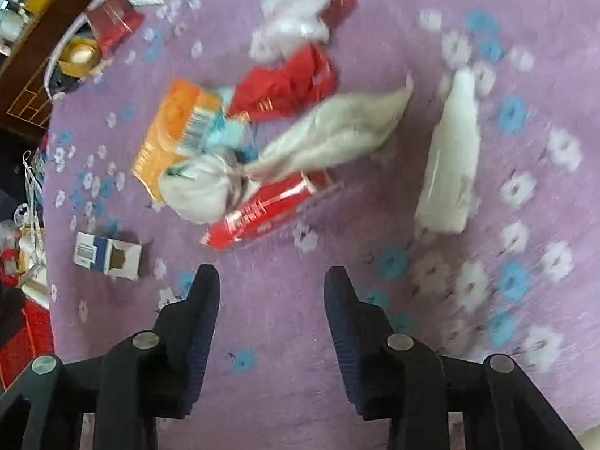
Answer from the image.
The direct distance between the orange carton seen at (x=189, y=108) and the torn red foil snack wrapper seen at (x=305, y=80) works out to 10 cm.
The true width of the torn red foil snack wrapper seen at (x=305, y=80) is 4 cm.
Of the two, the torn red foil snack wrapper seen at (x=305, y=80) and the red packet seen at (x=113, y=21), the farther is the red packet.
